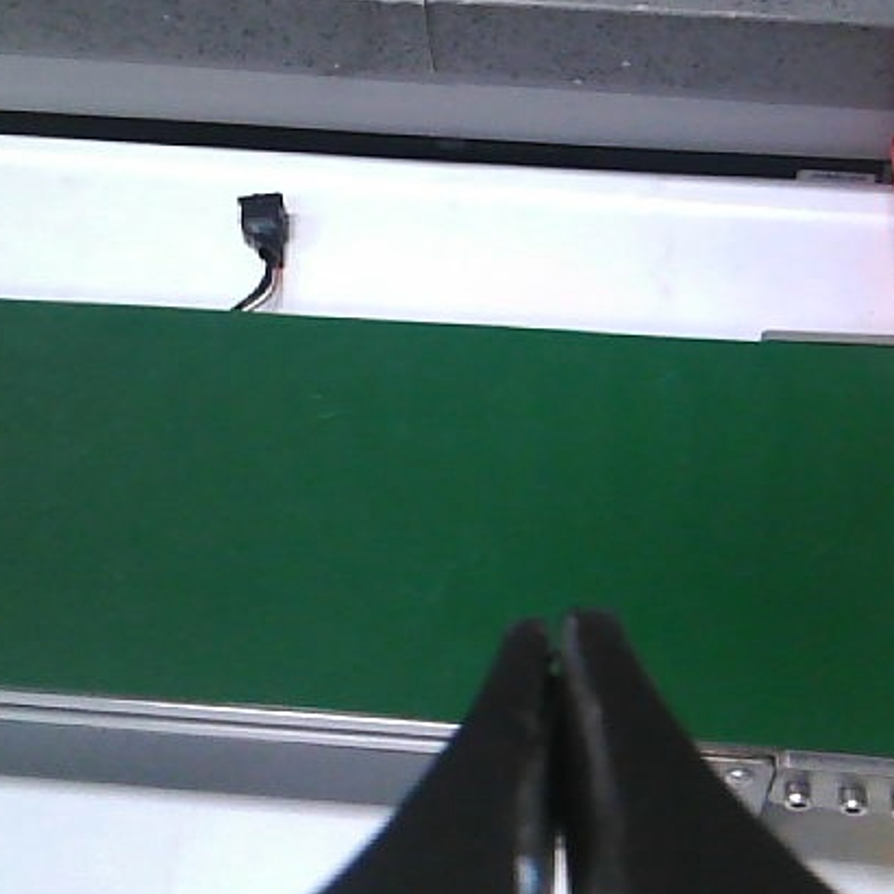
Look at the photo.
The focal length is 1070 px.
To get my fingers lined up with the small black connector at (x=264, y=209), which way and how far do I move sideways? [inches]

5.7 in left

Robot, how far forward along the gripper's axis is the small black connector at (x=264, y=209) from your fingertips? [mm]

411 mm

